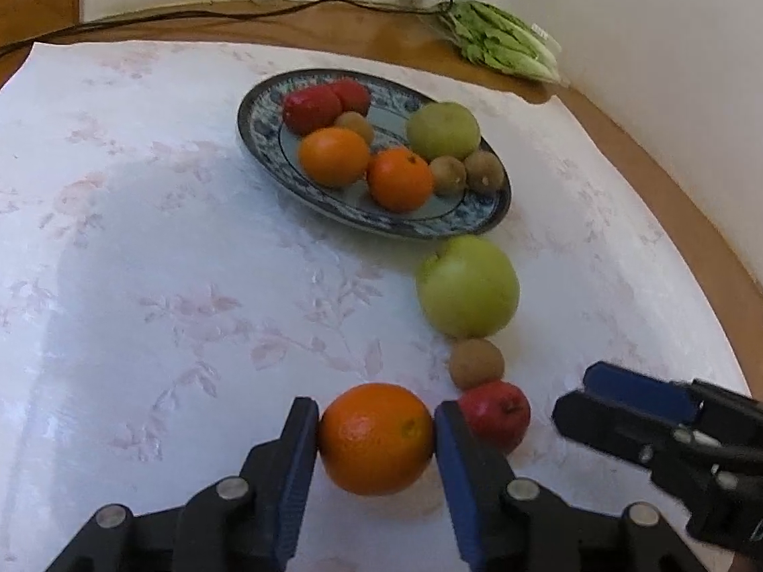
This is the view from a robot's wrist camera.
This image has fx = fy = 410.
Query: Would the green apple at pixel [465, 287] go between two walls 7 cm apart?
[a] No [b] Yes
Result: b
Query: Say which is nearer to the lens: the kiwi at pixel [477, 362] or the orange at pixel [376, 435].
[a] the kiwi [b] the orange
Result: b
Query: Which object has the greater depth, the blue patterned plate at pixel [469, 214] or the green apple at pixel [465, 287]?
[a] the green apple [b] the blue patterned plate
Result: b
Query: I need the actual distance from the green apple at pixel [465, 287] to the orange at pixel [376, 435], not the on-screen one.
[a] 8 cm [b] 16 cm
Result: a
Query: The kiwi at pixel [477, 362] and the blue patterned plate at pixel [469, 214]: distance?
[a] 11 cm [b] 5 cm [c] 22 cm
Result: a
Query: Estimate the distance between the camera and the red apple at pixel [496, 408].
[a] 14 cm [b] 7 cm
Result: a
